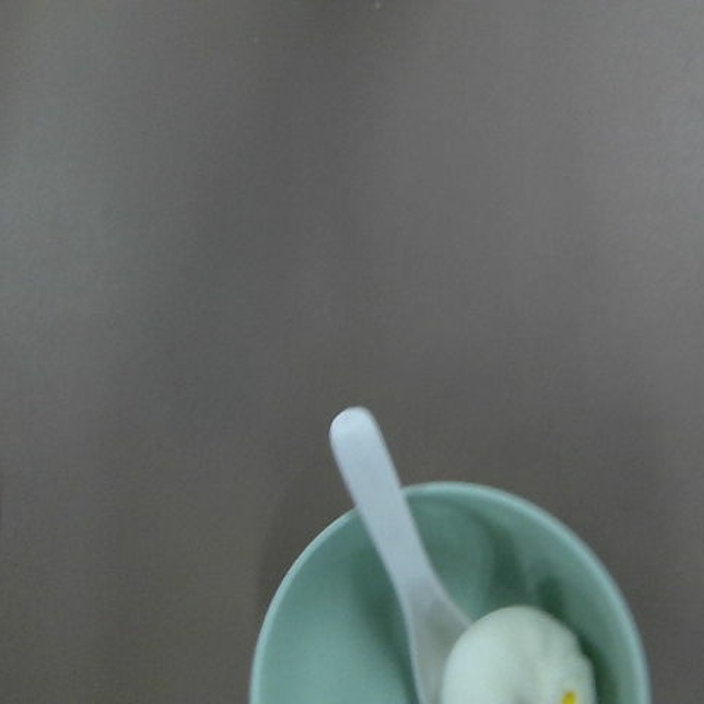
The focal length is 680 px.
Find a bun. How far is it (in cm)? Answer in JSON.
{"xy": [518, 662], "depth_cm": 22.3}
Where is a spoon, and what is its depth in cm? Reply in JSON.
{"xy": [385, 512], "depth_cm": 24.7}
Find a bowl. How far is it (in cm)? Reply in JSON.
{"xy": [304, 615], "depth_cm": 24.7}
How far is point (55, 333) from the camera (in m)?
0.35
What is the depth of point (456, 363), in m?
0.31
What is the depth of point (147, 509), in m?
0.32
